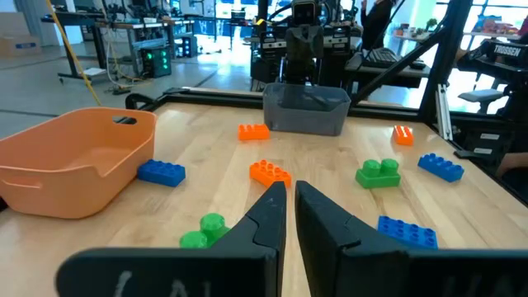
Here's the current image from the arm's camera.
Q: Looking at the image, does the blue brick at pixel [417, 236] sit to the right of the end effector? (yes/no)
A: Yes
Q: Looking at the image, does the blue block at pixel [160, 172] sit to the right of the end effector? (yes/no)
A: No
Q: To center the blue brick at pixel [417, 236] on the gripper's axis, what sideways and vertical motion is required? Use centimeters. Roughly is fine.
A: 16 cm to the right; 14 cm down
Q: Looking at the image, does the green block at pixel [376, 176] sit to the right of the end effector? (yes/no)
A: Yes
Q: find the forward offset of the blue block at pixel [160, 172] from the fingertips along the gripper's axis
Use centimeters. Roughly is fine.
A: 27 cm
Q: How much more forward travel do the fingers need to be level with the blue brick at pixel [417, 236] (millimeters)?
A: 159 mm
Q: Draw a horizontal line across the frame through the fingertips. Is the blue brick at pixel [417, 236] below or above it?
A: Below
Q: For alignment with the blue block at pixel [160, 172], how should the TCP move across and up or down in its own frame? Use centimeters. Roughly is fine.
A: 17 cm to the left; 11 cm down
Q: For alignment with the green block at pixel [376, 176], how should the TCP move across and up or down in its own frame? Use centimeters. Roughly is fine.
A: 16 cm to the right; 13 cm down
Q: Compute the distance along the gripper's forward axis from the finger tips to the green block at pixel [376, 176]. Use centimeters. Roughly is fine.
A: 29 cm
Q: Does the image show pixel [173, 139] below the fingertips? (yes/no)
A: No
